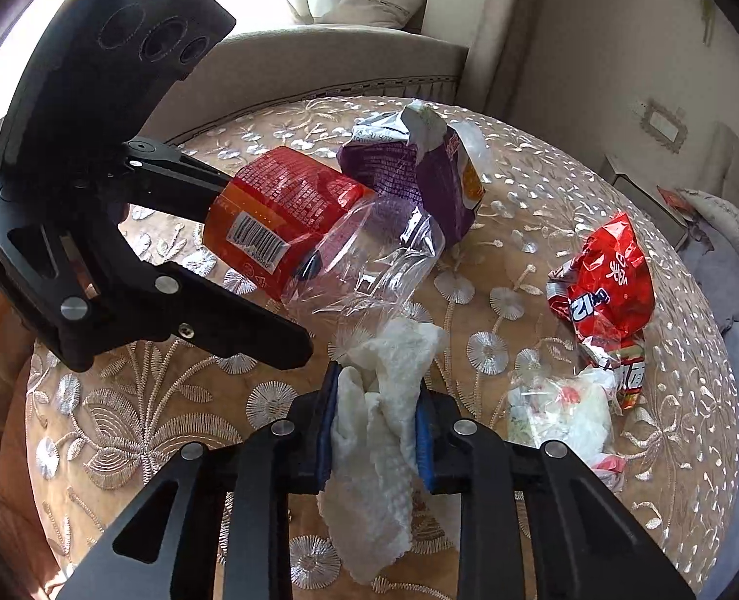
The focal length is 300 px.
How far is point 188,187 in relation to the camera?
0.368 ft

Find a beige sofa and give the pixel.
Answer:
(326, 60)

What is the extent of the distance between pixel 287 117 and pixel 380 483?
38.3 cm

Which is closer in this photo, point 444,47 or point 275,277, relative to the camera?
point 275,277

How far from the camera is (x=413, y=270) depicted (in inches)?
4.63

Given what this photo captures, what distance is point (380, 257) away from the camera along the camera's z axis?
0.380 feet

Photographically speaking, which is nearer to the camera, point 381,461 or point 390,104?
point 381,461

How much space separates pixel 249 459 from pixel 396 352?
0.061m

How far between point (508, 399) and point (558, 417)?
4.4 cm

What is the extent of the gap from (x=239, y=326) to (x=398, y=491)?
2.82 inches

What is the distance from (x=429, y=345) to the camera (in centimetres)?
10.5

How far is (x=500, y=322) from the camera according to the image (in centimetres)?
16.0

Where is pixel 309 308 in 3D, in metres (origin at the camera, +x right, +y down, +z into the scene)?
(-0.023, 0.003, 0.114)

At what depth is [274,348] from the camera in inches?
3.57

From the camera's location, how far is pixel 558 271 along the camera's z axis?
16.5 cm

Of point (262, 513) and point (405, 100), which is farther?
point (405, 100)

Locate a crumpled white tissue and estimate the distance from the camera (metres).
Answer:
(384, 417), 0.094 metres

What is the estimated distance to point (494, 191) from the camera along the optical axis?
0.832 feet

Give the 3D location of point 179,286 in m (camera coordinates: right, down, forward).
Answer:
(-0.052, -0.004, 0.071)
